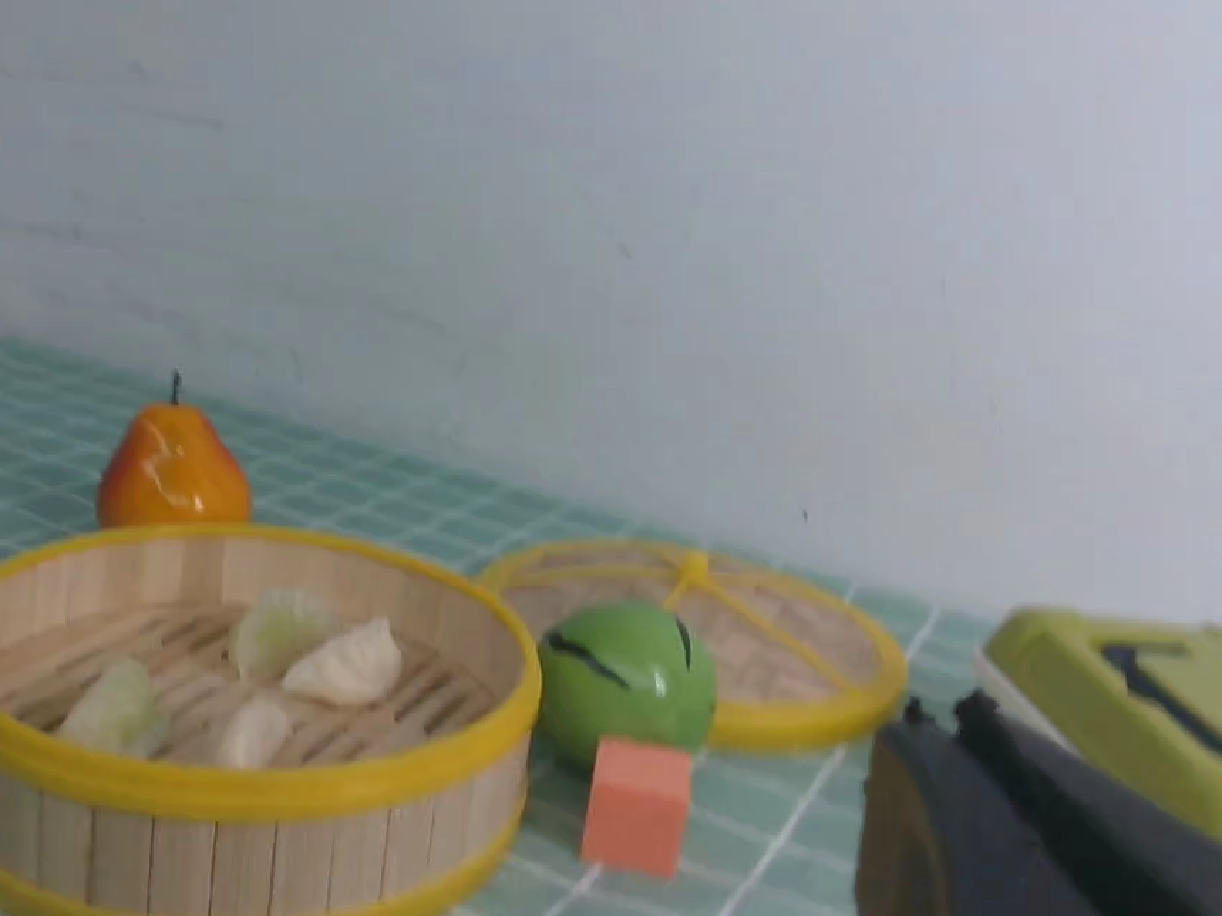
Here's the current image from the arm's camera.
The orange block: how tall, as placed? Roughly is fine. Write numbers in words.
Three centimetres
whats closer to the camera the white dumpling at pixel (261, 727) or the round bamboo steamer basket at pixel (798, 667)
The white dumpling
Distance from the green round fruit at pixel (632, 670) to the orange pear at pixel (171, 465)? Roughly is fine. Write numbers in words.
Twenty-eight centimetres
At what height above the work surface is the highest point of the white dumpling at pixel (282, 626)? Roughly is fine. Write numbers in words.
Five centimetres
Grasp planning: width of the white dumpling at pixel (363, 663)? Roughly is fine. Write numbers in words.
Three centimetres
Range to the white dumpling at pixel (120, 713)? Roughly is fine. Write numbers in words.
Forty-seven centimetres
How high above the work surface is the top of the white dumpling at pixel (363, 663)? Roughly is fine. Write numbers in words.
Six centimetres
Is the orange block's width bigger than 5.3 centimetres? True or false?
False
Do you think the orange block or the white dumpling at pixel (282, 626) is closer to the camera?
The orange block
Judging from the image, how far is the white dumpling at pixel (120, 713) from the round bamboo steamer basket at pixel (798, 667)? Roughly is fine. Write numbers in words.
Thirty-one centimetres
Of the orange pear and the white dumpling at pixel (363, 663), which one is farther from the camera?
The orange pear
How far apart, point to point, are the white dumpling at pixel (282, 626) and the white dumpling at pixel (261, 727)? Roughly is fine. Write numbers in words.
Seven centimetres
